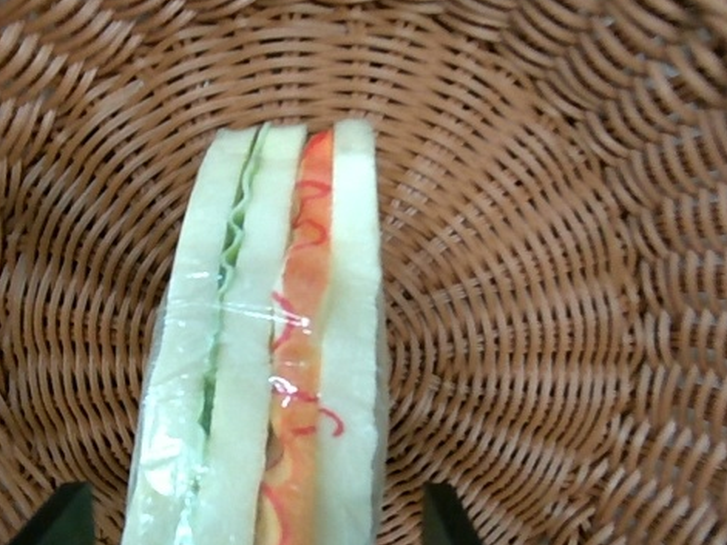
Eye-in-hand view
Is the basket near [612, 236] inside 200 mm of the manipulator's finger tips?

Yes.

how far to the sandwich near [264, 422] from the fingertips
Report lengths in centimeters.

4.9 cm.

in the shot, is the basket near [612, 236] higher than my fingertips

Yes.

